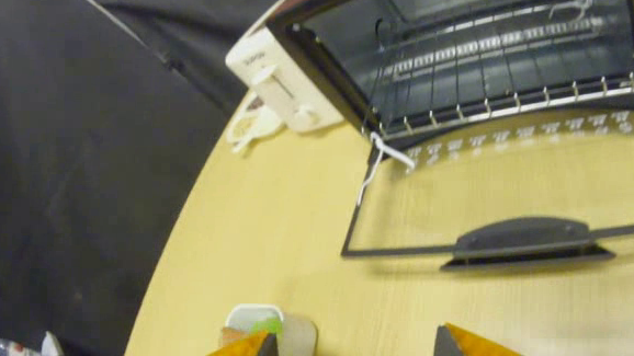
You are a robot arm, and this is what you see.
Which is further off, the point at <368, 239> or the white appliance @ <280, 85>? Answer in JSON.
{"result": "white appliance @ <280, 85>"}

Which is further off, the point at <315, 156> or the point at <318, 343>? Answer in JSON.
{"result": "point at <315, 156>"}

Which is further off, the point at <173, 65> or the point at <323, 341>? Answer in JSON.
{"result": "point at <173, 65>"}

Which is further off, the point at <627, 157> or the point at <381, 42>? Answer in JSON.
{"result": "point at <381, 42>"}

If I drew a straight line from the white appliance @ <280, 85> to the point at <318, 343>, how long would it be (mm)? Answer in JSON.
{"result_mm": 310}

